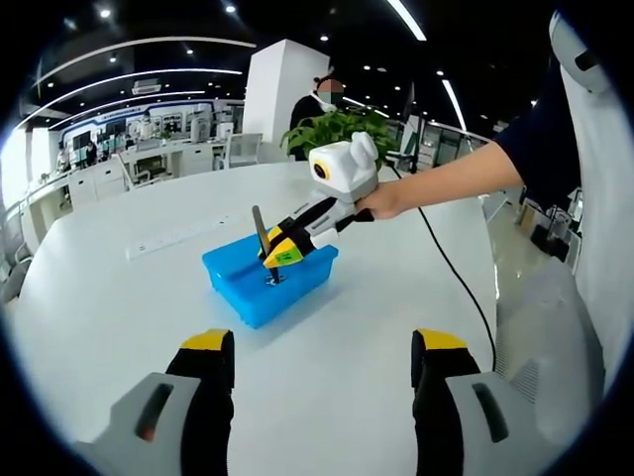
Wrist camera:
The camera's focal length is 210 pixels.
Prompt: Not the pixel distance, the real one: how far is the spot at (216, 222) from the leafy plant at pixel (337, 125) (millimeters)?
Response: 490 millimeters

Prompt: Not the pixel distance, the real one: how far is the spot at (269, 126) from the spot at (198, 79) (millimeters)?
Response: 3457 millimeters

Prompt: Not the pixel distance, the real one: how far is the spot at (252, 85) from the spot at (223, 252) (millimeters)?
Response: 3787 millimeters

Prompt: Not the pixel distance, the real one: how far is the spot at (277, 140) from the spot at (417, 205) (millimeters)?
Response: 3132 millimeters

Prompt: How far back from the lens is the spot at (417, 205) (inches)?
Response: 10.7 inches

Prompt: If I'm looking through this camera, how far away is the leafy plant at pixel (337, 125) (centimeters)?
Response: 62.9 centimeters

